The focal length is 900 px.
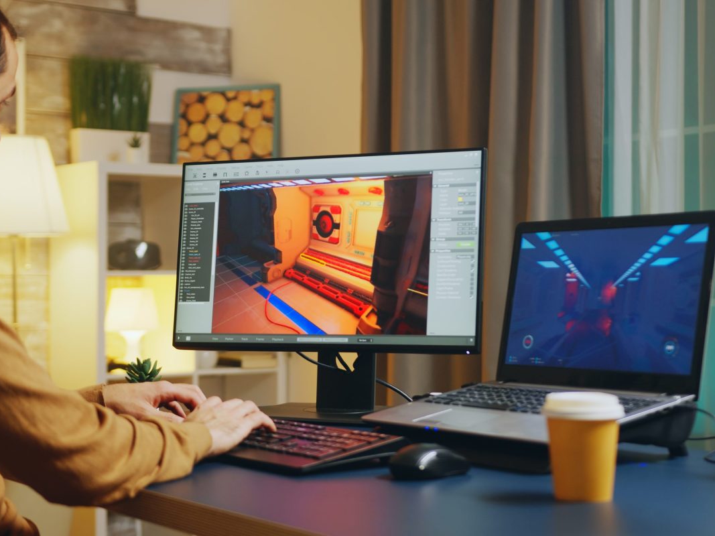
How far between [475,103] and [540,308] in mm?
1070

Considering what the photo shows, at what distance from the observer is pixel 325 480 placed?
107 cm

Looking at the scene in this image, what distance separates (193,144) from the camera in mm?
3394

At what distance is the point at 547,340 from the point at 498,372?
10 cm

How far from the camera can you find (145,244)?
309 centimetres

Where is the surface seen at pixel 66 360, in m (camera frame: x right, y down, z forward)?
(-0.98, 0.31, 3.04)

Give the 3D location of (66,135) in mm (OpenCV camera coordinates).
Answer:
(-1038, -471, 3212)

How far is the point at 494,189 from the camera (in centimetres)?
227

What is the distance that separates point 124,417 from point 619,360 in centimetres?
71

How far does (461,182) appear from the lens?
1.49 meters

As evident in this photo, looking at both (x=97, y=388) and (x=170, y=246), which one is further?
(x=170, y=246)

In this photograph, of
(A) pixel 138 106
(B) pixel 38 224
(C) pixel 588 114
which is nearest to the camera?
(C) pixel 588 114

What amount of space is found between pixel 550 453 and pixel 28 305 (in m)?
2.56

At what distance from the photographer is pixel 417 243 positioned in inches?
59.2

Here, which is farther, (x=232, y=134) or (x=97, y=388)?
(x=232, y=134)

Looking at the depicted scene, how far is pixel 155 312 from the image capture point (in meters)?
3.05

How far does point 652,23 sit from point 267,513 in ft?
5.16

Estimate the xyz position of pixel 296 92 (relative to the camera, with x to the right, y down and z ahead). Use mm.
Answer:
(-227, -651, 3351)

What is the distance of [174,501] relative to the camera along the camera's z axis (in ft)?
3.24

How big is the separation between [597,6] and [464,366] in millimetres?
957

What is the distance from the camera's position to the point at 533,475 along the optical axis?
1101 millimetres

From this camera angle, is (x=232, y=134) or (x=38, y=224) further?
(x=232, y=134)

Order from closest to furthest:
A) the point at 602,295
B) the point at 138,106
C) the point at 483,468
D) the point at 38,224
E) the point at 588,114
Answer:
the point at 483,468, the point at 602,295, the point at 588,114, the point at 38,224, the point at 138,106
